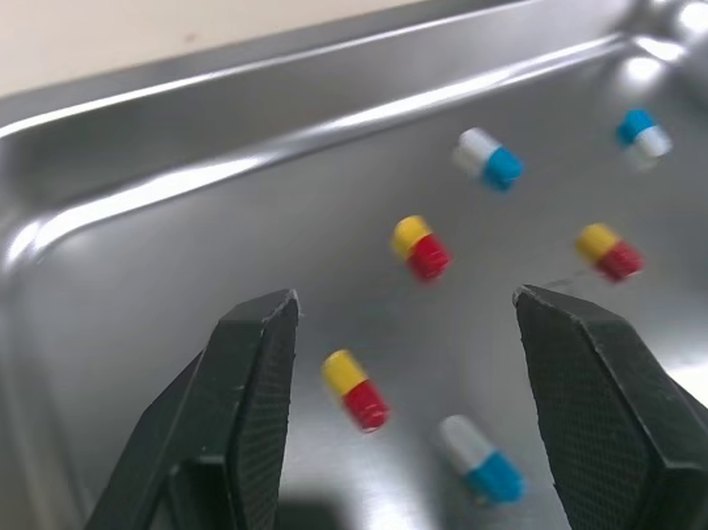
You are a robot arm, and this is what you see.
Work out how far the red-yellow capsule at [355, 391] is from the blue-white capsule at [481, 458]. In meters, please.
0.03 m
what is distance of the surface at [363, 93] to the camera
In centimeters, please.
17 cm
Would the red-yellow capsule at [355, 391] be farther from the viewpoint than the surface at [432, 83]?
no
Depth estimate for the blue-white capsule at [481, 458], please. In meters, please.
0.12 m
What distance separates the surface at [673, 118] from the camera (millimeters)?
198 mm
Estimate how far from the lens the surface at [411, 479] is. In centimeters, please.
12 cm
